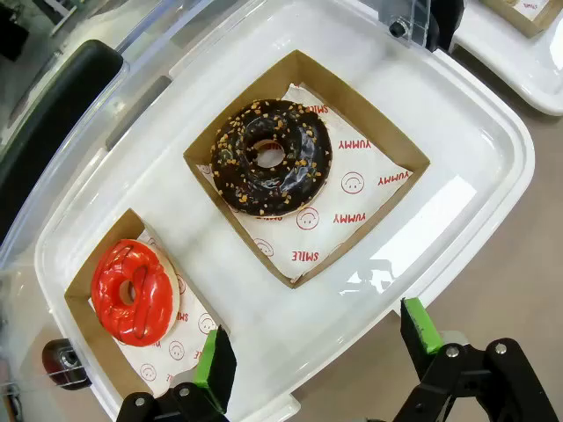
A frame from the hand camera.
**To drag the chocolate donut located at (280, 189) away from the red-glazed donut located at (139, 323), should I pull it rightward in the picture?**
Yes.

**If the photo were rotated 360 degrees, which side would the red-glazed donut located at (139, 323) end up on, left or right?**
Left.

